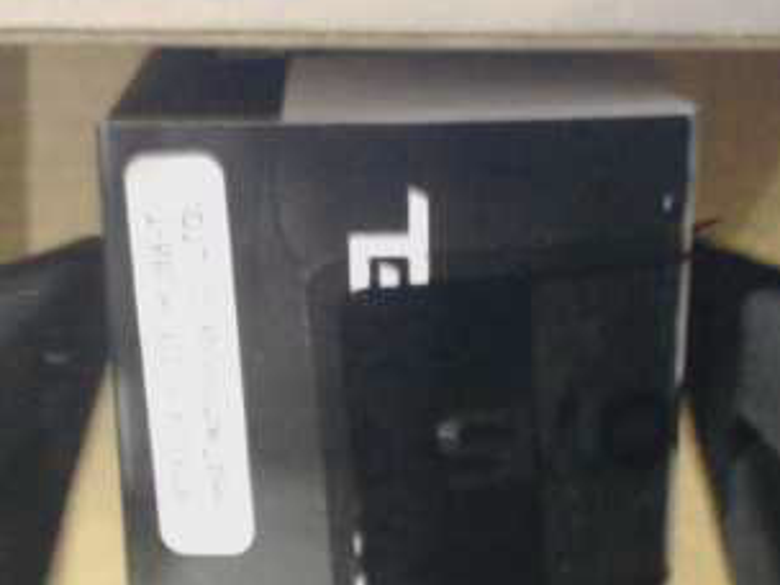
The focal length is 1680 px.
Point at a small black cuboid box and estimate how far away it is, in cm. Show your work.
Position in the image: (398, 273)
Endpoints: (118, 401), (675, 408)
Apparent span = √((675 − 118)² + (408 − 401)²) = 557 px
Physical span ≈ 4.6 cm
Distance = focal length × physical span / apparent span = 1680 × 4.6 / 557 = 13.9 cm
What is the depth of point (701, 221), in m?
0.185
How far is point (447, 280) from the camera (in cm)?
13.2
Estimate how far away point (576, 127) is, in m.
0.129
